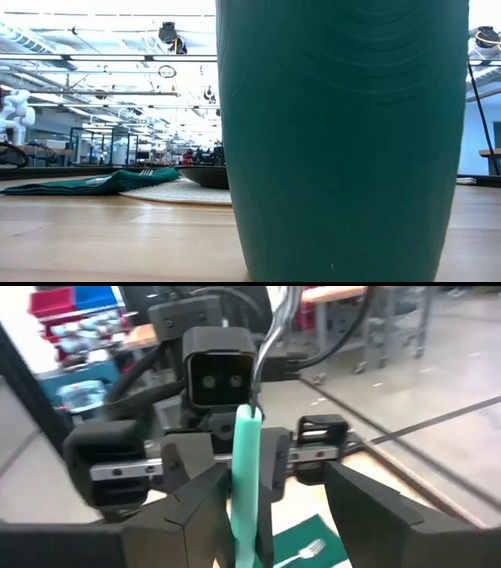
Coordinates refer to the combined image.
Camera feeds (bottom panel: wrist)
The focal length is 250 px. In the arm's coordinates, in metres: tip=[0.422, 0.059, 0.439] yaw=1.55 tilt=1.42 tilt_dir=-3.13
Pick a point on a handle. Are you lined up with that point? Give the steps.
Handle: pixel (246, 481)
Going straight down, the gripper lands at: (276, 471)
Offset right in the image ≈ -0.012 m
Offset up in the image ≈ -0.008 m
Image right, in the arm's axes = (cos(yaw), sin(yaw)) = (cos(1.55), sin(1.55)) = (0.021, 1.000)
Image up, in the arm's axes = (-sin(yaw), cos(yaw)) = (-1.000, 0.021)
Move = offset right × image right + offset up × image up = -0.012 × (0.021, 1.000) + (-0.008) × (-1.000, 0.021) = (0.008, -0.012) m
Target = tip + move = (0.422, 0.059) + (0.008, -0.012) = (0.430, 0.047) m
Distance to move = √(0.008² + (-0.012)²) = 0.014 m
Lined up (within 0.02 m)? 0.014 < 0.02, so yes
